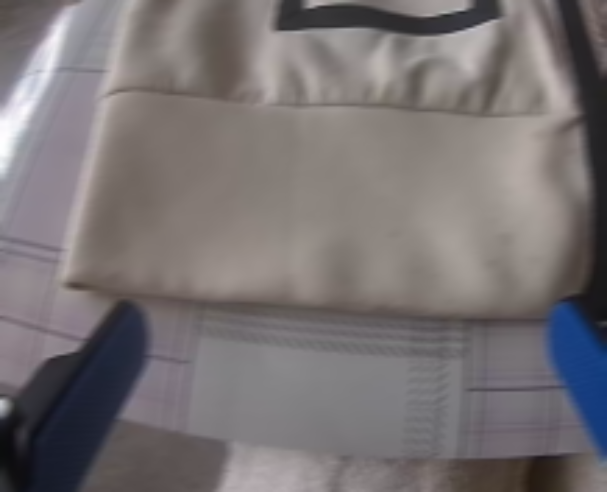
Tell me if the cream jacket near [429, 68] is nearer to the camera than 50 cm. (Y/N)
Y
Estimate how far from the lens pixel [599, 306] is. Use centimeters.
17.1 cm
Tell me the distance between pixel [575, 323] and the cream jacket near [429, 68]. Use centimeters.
15.0 cm
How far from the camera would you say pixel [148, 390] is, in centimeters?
17.9 cm
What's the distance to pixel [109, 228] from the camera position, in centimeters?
19.0 cm
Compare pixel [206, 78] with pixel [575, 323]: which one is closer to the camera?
pixel [575, 323]
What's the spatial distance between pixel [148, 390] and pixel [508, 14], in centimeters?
23.0 cm
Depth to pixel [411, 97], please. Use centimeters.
21.0 cm
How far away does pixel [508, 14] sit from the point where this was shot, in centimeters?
21.2 cm
